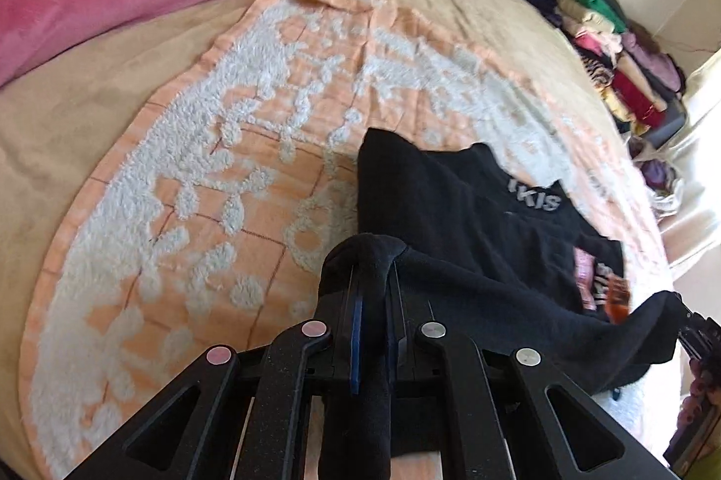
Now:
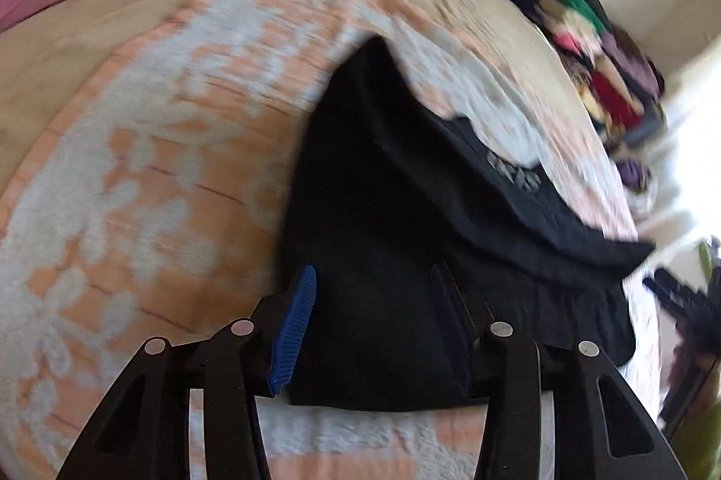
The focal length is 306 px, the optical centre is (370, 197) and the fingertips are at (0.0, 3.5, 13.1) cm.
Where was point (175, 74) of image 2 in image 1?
[209, 121]
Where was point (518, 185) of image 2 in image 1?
[538, 206]
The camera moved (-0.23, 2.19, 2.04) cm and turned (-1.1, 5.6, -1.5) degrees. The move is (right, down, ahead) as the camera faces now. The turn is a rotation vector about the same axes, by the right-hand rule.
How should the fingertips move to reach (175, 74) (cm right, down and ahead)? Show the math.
Same point in image 1: (209, 121)
Lens distortion: too large to triangulate
Depth ≈ 17.2 cm
Right of the camera ≈ -13.9 cm
Down from the camera ≈ -8.8 cm
From the fingertips = (right, down, depth) − fingertips = (-13.9, -8.8, 17.2) − (0.0, 3.5, 13.1) = (-13.9, -12.3, 4.1) cm
Would closing now pinch that exact spot? no
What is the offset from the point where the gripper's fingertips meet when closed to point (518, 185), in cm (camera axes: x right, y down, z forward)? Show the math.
Same point in image 1: (538, 206)
Lens distortion: too large to triangulate
Depth ≈ 28.2 cm
Right of the camera ≈ 14.9 cm
Down from the camera ≈ -1.2 cm
From the fingertips = (right, down, depth) − fingertips = (14.9, -1.2, 28.2) − (0.0, 3.5, 13.1) = (14.9, -4.7, 15.1) cm
Would closing now pinch that exact spot? no
